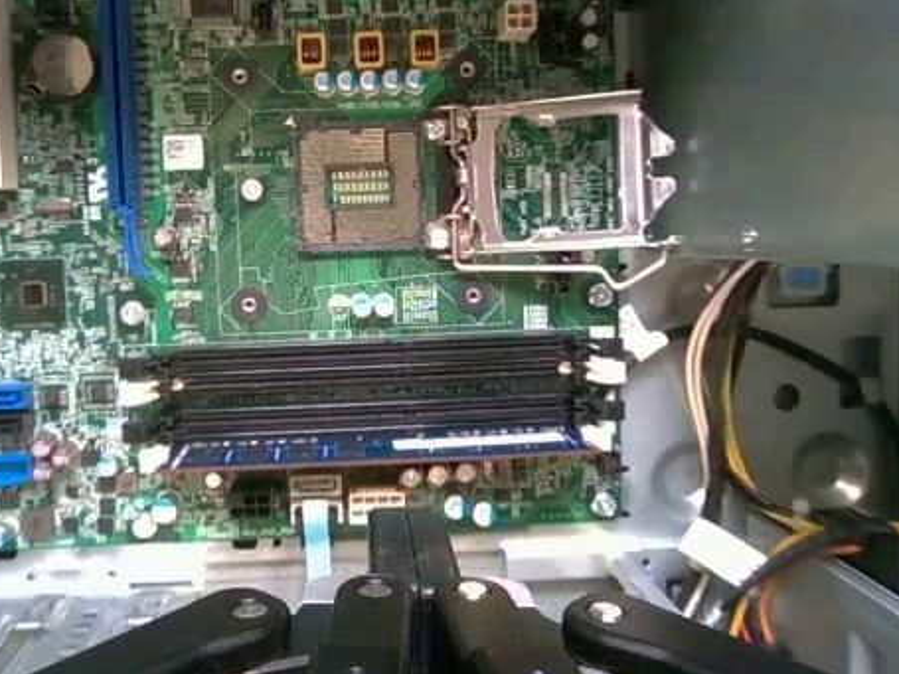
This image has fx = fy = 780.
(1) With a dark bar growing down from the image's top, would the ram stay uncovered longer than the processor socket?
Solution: yes
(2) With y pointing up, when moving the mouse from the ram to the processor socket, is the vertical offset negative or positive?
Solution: positive
